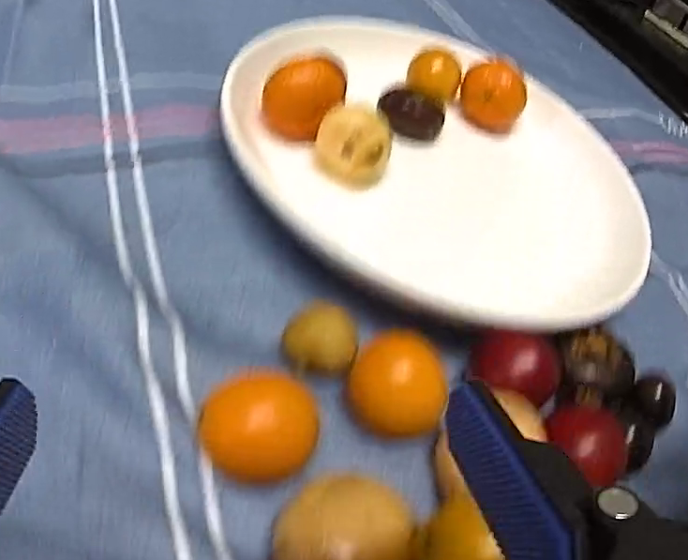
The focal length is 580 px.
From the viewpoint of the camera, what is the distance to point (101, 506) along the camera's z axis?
163 millimetres

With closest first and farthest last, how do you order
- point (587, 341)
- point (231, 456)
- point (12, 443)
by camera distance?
point (12, 443)
point (231, 456)
point (587, 341)

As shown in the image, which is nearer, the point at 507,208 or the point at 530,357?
the point at 530,357

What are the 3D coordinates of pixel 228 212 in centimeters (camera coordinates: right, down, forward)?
(-5.4, -3.1, 26.4)

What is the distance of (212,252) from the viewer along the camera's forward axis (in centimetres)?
24.8

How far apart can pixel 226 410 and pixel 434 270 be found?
0.135 metres

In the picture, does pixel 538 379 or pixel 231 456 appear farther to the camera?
pixel 538 379

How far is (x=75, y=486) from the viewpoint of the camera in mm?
164

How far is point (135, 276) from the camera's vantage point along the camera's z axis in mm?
227

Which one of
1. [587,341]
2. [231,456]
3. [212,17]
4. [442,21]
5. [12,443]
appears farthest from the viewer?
[442,21]

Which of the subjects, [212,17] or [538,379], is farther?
[212,17]

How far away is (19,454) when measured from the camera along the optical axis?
0.316 ft

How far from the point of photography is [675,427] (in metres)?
0.254

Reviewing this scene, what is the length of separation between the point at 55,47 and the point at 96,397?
25.1 cm

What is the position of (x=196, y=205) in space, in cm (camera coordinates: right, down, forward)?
(-6.9, -3.5, 26.2)

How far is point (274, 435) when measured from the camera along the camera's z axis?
17.1cm

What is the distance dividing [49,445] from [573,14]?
54.17 inches

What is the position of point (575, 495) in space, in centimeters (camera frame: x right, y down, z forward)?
(3.7, 3.4, 8.1)

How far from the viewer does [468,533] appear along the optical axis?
0.147 metres

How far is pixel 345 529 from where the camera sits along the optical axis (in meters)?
0.157

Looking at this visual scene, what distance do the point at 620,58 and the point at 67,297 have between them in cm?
119.9

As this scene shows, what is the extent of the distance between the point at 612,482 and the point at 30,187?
0.276 m

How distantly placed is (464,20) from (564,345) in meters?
0.364
